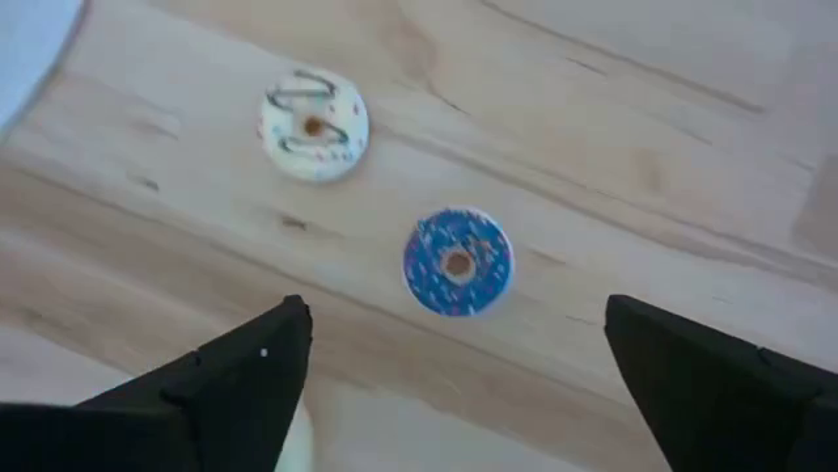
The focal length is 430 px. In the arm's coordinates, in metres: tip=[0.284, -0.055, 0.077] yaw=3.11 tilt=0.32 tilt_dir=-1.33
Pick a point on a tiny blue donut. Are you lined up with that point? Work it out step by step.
Tiny blue donut: at (457, 264)
Where the gripper would land: (459, 271)
Gap right in the image ≈ -0.001 m
Gap up in the image ≈ 0.004 m
Image right, in the arm's axes = (cos(yaw), sin(yaw)) = (cos(3.11), sin(3.11)) = (-1.000, 0.032)
Image up, in the arm's axes = (-sin(yaw), cos(yaw)) = (-0.032, -1.000)
Move = gap right × image right + gap up × image up = -0.001 × (-1.000, 0.032) + 0.004 × (-0.032, -1.000) = (0.001, -0.004) m
Goal = tip + move = (0.284, -0.055) + (0.001, -0.004) = (0.285, -0.059) m
Distance to move = √(0.001² + (-0.004)²) = 0.004 m
Lined up (within 0.02 m)? 0.004 < 0.02, so yes
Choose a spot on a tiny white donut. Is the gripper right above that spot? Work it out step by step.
Tiny white donut: at (316, 126)
Where the gripper would land: (459, 271)
Gap right in the image ≈ -0.064 m
Gap up in the image ≈ 0.063 m
Image right, in the arm's axes = (cos(yaw), sin(yaw)) = (cos(3.11), sin(3.11)) = (-1.000, 0.032)
Image up, in the arm's axes = (-sin(yaw), cos(yaw)) = (-0.032, -1.000)
Move = gap right × image right + gap up × image up = -0.064 × (-1.000, 0.032) + 0.063 × (-0.032, -1.000) = (0.062, -0.065) m
Goal = tip + move = (0.284, -0.055) + (0.062, -0.065) = (0.346, -0.120) m
Distance to move = √(0.062² + (-0.065)²) = 0.090 m
Lined up (within 0.02 m)? 0.090 ≥ 0.02, so no
